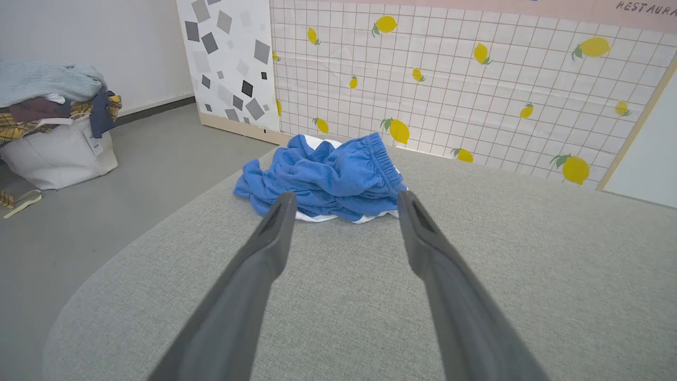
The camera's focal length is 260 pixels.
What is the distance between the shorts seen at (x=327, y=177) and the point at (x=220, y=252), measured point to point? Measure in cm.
Around 14.1 cm, point to point.
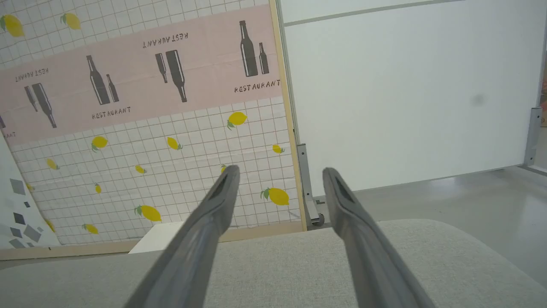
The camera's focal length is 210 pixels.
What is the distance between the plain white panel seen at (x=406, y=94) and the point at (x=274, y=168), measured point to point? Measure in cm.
Around 67.4 cm, point to point.
